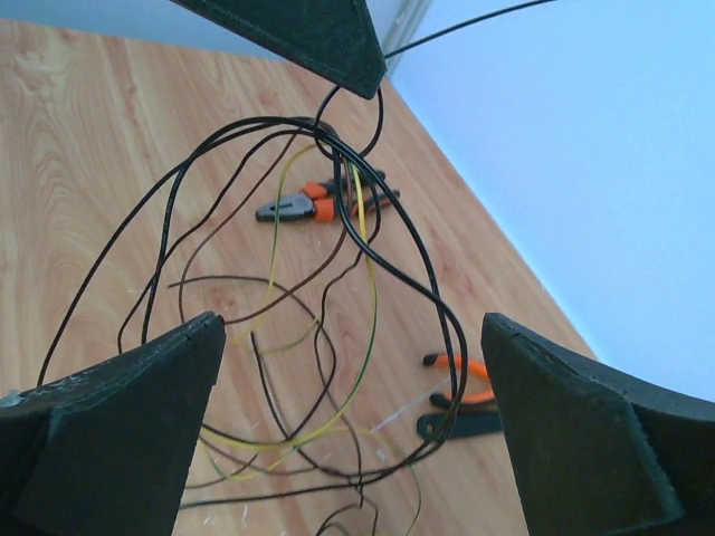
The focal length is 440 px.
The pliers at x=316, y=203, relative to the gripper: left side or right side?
Left, as far as I can tell.
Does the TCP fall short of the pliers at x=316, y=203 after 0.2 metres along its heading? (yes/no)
yes
